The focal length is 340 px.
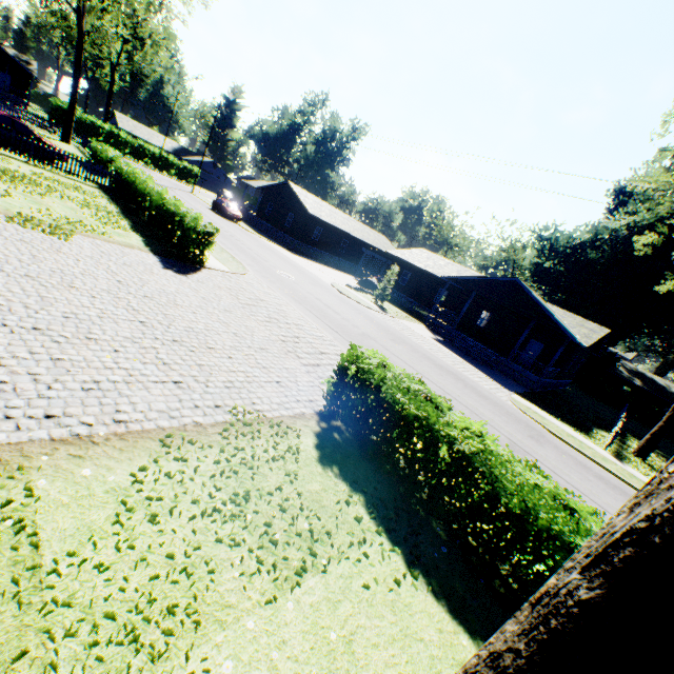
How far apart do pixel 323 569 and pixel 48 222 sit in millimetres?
13657

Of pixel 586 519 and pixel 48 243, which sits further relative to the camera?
pixel 48 243

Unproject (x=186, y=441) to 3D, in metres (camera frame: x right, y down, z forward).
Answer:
(-2.37, 1.66, 5.32)

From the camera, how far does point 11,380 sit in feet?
16.0

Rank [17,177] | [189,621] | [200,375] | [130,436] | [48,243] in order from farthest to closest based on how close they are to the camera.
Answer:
[17,177], [48,243], [200,375], [130,436], [189,621]

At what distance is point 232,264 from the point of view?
17.5 metres

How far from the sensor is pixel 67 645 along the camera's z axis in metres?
2.77

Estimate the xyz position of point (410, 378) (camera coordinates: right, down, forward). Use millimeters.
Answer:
(1636, 930, 7531)

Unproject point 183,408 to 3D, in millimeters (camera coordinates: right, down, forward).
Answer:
(-2730, 1266, 6004)

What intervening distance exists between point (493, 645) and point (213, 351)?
756cm

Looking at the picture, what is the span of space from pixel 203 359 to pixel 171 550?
182 inches

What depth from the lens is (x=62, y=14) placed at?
59594 millimetres

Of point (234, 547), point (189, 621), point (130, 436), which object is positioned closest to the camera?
point (189, 621)

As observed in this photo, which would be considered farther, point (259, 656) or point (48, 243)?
point (48, 243)

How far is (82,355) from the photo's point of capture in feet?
19.9

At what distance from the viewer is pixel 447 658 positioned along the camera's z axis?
4.07m

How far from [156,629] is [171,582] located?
1.35ft

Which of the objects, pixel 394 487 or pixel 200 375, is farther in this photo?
pixel 200 375

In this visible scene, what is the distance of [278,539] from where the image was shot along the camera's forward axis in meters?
4.39

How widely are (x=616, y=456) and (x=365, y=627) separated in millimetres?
20227

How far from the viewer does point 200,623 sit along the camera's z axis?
3.27 meters

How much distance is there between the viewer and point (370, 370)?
24.0 feet

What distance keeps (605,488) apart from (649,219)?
34.6 metres
